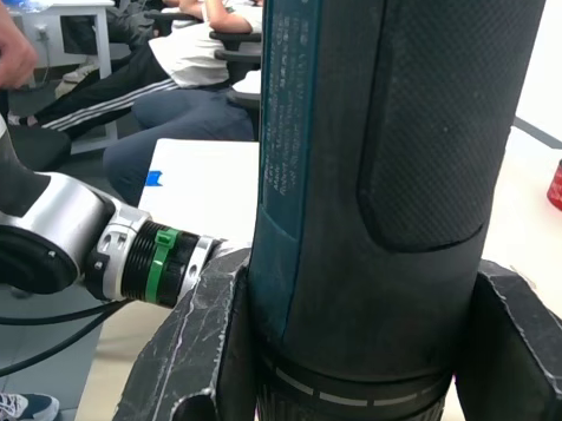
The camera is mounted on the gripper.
Identify the one closer to the camera: the point at (273, 71) or the point at (178, 282). Use a full sentence. Answer: Measured from the camera, the closer of the point at (273, 71) and the point at (178, 282) is the point at (273, 71).
Depth order question: does the point at (202, 334) come after the point at (78, 263) going away from the camera? Answer: No.
The point at (404, 188) and the point at (60, 248): which of them is farther from the lens? Use a full sentence. Answer: Of the point at (404, 188) and the point at (60, 248), the more distant from the viewpoint is the point at (60, 248).
How far from the camera would you say the point at (295, 263) is (inches)? Use a full sentence. Answer: The point at (295, 263) has a depth from the camera of 2.6 inches.
